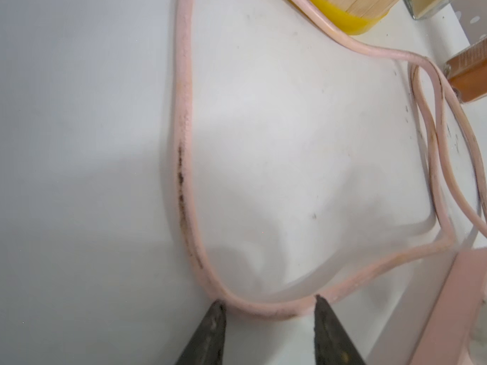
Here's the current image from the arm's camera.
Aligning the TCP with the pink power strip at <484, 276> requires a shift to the right.
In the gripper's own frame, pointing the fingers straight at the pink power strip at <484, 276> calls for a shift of 0.146 metres right and 0.039 metres down.
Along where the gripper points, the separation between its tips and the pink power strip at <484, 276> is 0.051 metres.
